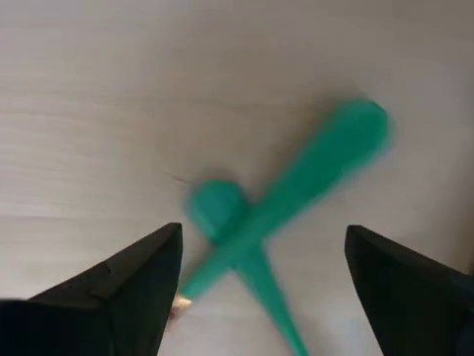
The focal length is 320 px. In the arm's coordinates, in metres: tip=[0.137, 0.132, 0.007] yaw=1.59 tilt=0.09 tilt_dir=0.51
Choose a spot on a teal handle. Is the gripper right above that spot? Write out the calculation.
Teal handle: at (347, 141)
Where the gripper would land: (260, 205)
Gap right in the image ≈ 0.032 m
Gap up in the image ≈ 0.026 m
Image right, in the arm's axes = (cos(yaw), sin(yaw)) = (cos(1.59), sin(1.59)) = (-0.019, 1.000)
Image up, in the arm's axes = (-sin(yaw), cos(yaw)) = (-1.000, -0.019)
Move = gap right × image right + gap up × image up = 0.032 × (-0.019, 1.000) + 0.026 × (-1.000, -0.019) = (-0.027, 0.032) m
Target = tip + move = (0.137, 0.132) + (-0.027, 0.032) = (0.110, 0.164) m
Length of the move = √((-0.027)² + 0.032²) = 0.042 m
Lined up (within 0.02 m)? 0.042 ≥ 0.02, so no
